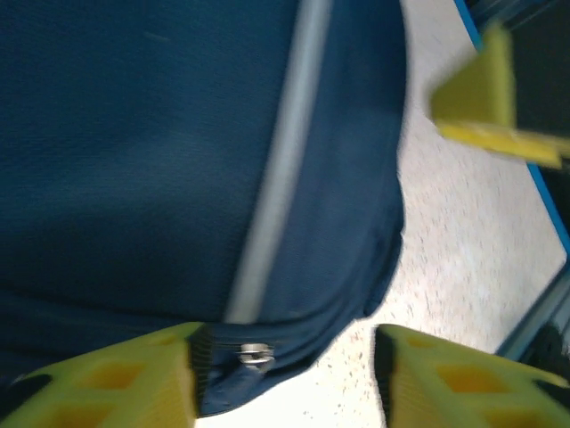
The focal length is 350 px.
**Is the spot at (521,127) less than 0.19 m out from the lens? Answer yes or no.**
Yes.

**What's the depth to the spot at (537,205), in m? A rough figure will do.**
0.55 m.

